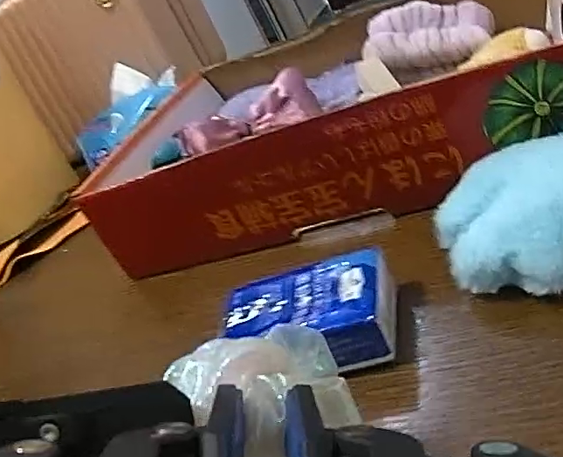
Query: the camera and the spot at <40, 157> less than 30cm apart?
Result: No.
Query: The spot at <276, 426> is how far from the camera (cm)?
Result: 13.9
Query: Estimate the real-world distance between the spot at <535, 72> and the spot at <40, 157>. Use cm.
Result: 55.6
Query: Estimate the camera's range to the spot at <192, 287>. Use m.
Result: 0.391
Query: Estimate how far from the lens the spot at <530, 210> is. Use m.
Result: 0.243
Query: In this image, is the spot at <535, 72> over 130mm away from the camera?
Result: Yes.
